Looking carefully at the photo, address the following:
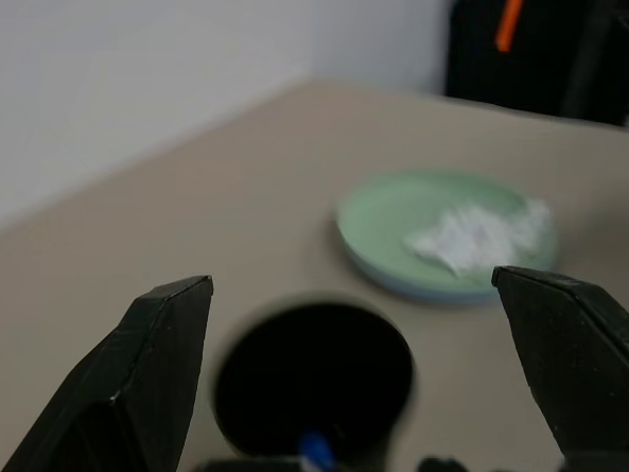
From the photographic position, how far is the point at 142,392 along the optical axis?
64 mm

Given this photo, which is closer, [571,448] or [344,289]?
[571,448]

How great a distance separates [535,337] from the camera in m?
0.086

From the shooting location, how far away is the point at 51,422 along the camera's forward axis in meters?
0.055

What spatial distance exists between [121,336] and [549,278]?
0.081 m

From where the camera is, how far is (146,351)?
0.218 ft

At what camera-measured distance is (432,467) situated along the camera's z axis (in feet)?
0.179

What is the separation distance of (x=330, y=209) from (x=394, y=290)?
5.61 inches

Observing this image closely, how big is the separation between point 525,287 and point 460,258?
0.967 feet

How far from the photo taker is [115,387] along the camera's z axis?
59 mm

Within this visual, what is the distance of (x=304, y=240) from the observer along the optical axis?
1.404 feet

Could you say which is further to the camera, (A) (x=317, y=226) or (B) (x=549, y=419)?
(A) (x=317, y=226)

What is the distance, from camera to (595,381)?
0.223ft

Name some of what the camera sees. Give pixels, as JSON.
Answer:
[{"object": "blue marker", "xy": [314, 450]}]

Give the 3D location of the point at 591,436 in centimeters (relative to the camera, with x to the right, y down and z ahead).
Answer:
(4.7, 3.4, 7.0)

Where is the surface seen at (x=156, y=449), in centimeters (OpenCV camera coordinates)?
(-2.6, 3.5, 6.7)

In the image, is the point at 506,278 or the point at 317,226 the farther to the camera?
the point at 317,226
